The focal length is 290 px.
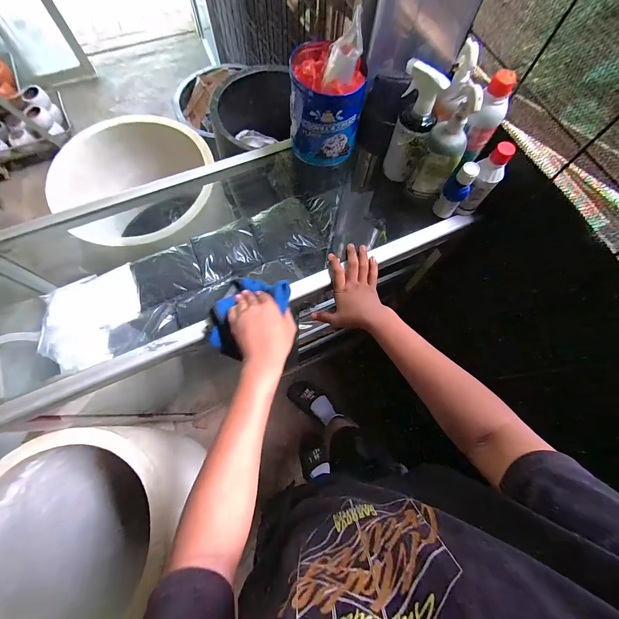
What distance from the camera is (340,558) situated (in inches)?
10.73

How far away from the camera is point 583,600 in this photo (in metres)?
0.18

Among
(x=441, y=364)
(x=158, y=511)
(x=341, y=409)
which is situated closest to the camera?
(x=441, y=364)

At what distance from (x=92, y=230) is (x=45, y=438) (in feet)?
1.75

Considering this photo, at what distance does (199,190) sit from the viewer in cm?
85.9

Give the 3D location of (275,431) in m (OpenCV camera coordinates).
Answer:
(-0.156, 0.561, 1.324)

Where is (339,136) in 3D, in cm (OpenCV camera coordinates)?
(6.1, -35.4, 58.9)

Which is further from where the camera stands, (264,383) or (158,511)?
(158,511)

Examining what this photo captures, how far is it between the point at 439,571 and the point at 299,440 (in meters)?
1.20

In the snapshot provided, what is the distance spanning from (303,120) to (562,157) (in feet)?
1.47

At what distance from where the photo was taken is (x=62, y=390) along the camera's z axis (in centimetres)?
48.8

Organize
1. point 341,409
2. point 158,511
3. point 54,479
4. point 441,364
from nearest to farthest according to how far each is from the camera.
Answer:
point 441,364 → point 158,511 → point 54,479 → point 341,409

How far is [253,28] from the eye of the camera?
1437 mm

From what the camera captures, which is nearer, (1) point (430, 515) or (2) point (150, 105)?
(1) point (430, 515)

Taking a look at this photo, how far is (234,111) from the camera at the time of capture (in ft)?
3.46

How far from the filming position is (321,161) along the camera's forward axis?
65.2cm

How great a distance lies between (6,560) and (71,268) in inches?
26.31

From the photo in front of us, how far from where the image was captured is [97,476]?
0.83 metres

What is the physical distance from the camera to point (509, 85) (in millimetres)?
439

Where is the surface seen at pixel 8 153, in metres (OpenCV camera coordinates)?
(-1.839, -0.956, 1.758)

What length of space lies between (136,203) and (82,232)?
239mm

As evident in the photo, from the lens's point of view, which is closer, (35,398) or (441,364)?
(441,364)

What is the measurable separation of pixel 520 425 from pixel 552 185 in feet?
1.35
